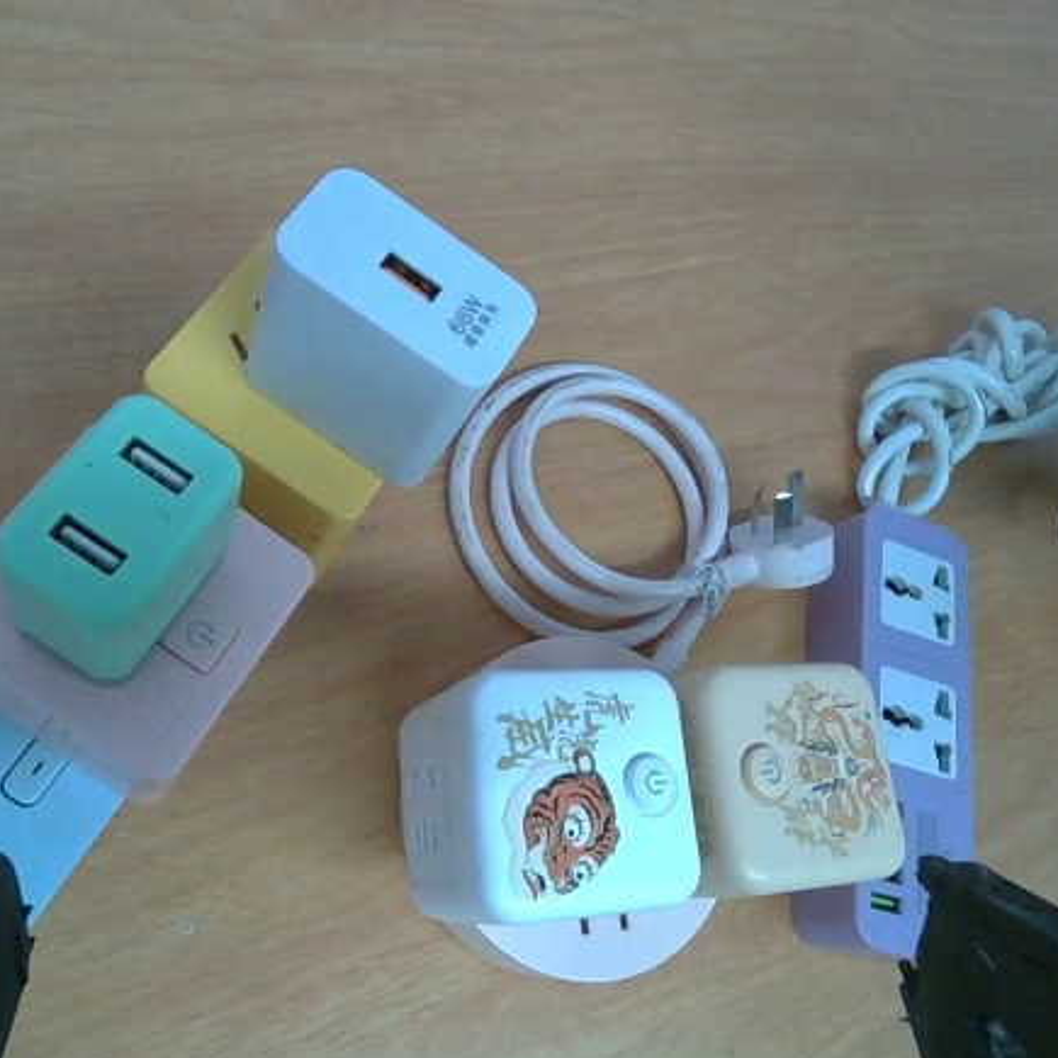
From the viewpoint of this photo, the yellow block located at <302, 487> is 21.8 cm away.
The white adapter located at <390, 327> is roughly 4.7 cm across.
